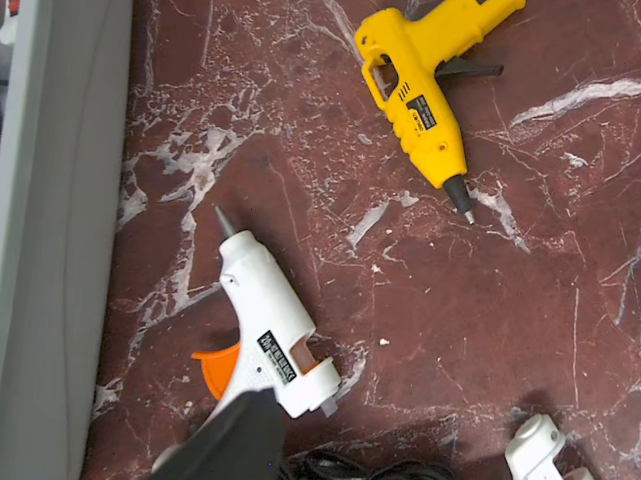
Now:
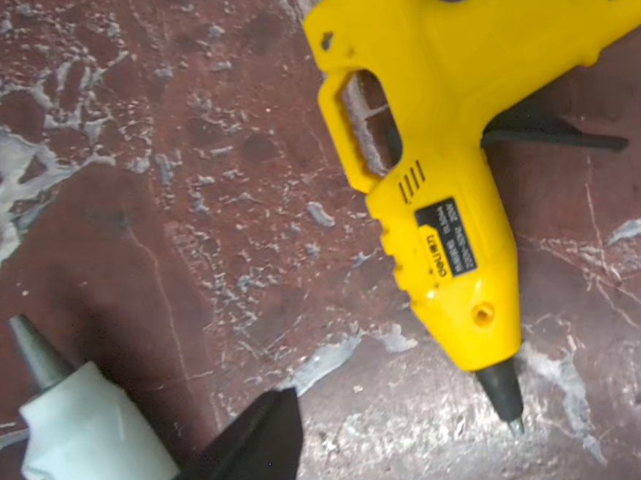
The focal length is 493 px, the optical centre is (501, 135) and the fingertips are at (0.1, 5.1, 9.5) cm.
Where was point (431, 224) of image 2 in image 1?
[413, 108]
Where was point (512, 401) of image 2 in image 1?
[468, 207]
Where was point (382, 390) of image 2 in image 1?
[401, 230]
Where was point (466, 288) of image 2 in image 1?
[432, 134]
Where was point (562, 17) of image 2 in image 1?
[461, 16]
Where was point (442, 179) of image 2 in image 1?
[417, 88]
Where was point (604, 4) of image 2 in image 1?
[478, 7]
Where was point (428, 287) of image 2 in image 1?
[415, 137]
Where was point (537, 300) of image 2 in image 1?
[478, 164]
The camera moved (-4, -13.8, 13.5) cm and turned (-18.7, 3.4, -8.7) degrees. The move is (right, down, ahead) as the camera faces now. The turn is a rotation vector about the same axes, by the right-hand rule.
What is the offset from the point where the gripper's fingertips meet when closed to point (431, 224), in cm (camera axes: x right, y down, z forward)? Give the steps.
Match in image 1: (413, 108)
Lens distortion: small
Corrected for the turn = (413, 108) rotated by (18.7, -3.4, 8.7) degrees = (393, -81)
Parallax in y = -81 − 224 = -305 px
Pixels from centre = -81 − 135 = -216 px
Depth = (focal length × move down − pixels from centre × move ahead) ÷ parallax = (493 × (-13.8) − (-216) × 13.5) ÷ (-305) = (-6803.4 − (-2916)) ÷ (-305) = -3887.4 ÷ (-305) = 12.7 cm
Right of the camera = (x − centre x) × depth ÷ focal length = (431 − 501) × 12.7 ÷ 493 = -1.8 cm
Down from the camera = (y − centre y) × depth ÷ focal length = (224 − 135) × 12.7 ÷ 493 = 2.3 cm
From the fingertips = (right, down, depth) − fingertips = (-1.8, 2.3, 12.7) − (0.1, 5.1, 9.5) = (-1.9, -2.8, 3.2) cm
Would closing now pinch that exact spot? no
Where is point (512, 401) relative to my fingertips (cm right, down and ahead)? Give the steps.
Match in image 1: (468, 207)
Lens distortion: small
Corrected for the turn = (468, 207) rotated by (18.7, -3.4, 8.7) degrees = (440, 37)
Parallax in y = 37 − 401 = -364 px
Pixels from centre = 37 − 135 = -98 px
Depth = (focal length × move down − pixels from centre × move ahead) ÷ parallax = (493 × (-13.8) − (-98) × 13.5) ÷ (-364) = (-6803.4 − (-1323)) ÷ (-364) = -5480.4 ÷ (-364) = 15.1 cm
Right of the camera ≈ 0.3 cm
Down from the camera ≈ 7.6 cm
From the fingertips = (right, down, depth) − fingertips = (0.3, 7.6, 15.1) − (0.1, 5.1, 9.5) = (0.2, 2.5, 5.6) cm
Would closing now pinch that exact spot? no
